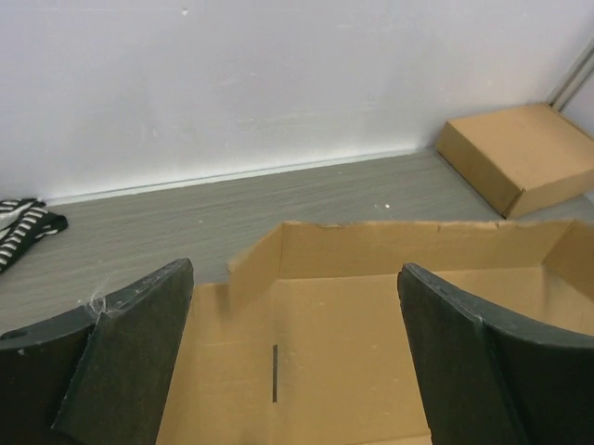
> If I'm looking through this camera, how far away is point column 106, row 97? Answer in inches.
~16.9in.
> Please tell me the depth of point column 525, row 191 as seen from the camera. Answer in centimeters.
~54.4cm.
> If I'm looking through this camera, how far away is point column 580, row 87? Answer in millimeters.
~683mm.
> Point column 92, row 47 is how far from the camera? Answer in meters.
~0.385m.
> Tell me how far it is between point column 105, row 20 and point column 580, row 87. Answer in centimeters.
~80.1cm.
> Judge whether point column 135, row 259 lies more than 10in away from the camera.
Yes.
